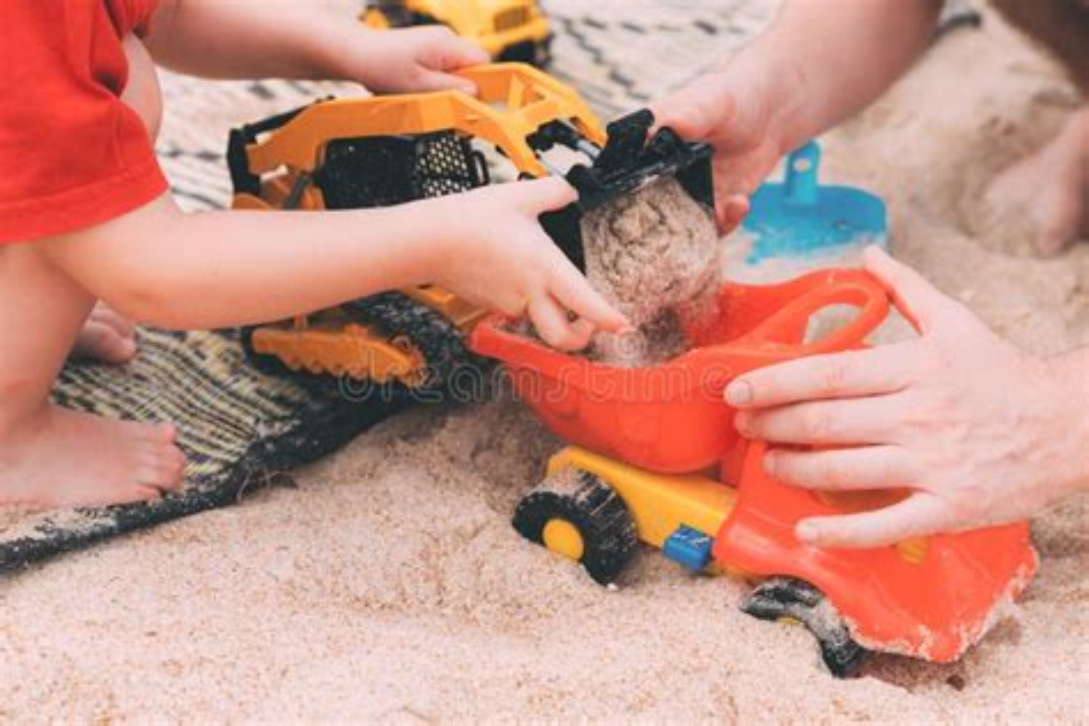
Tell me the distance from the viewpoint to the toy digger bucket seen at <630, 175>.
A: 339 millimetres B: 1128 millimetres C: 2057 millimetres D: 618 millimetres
B
